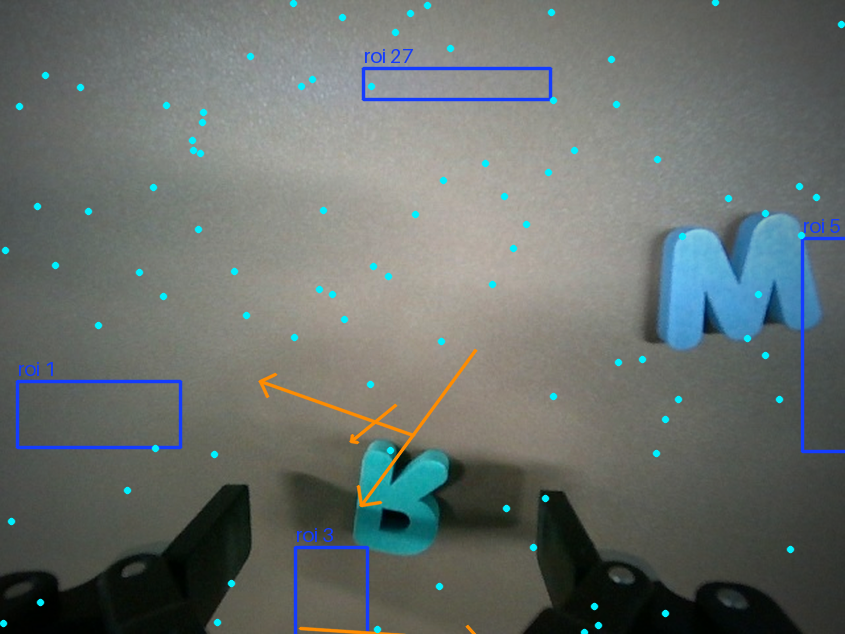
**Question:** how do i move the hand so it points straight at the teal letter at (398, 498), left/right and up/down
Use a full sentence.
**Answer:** The end effector points straight at the teal letter at (398, 498) after shifting 2 mm right and 12 mm up.

